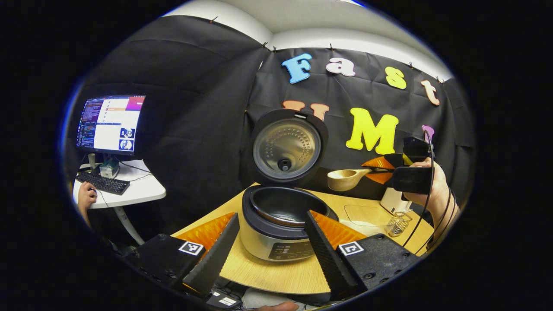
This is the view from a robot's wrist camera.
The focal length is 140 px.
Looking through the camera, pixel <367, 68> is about 23.9 inches away.
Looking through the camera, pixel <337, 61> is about 28.2 inches away.
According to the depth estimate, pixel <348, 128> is 28.5 inches from the camera.
